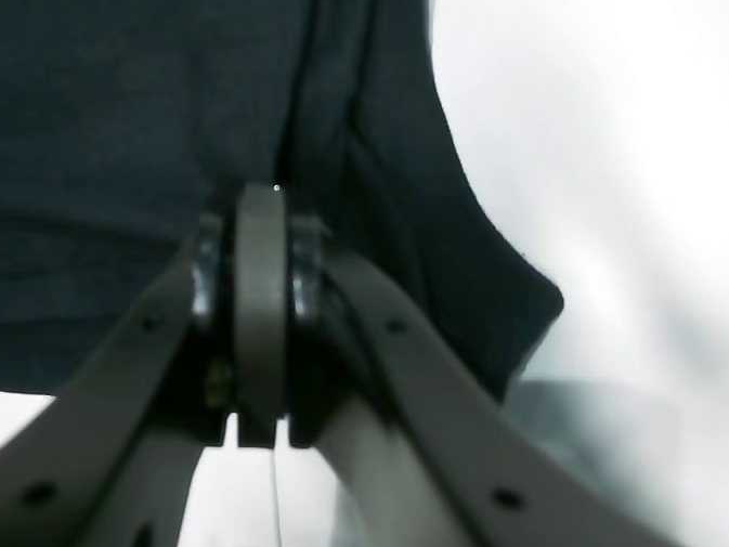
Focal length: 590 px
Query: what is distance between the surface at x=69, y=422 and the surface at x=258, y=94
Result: roughly 135 mm
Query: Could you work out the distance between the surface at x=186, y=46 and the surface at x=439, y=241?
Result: Around 101 mm.
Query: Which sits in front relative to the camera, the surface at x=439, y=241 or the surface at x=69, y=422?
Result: I'd say the surface at x=69, y=422.
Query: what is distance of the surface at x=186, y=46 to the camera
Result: I'd say 186 mm.
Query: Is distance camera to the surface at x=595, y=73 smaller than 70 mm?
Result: No.
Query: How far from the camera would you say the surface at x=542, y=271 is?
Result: The camera is 186 mm from the surface at x=542, y=271.
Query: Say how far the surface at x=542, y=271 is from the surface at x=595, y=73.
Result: My estimate is 58 mm.
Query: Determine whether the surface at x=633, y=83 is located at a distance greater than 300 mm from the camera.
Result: No.
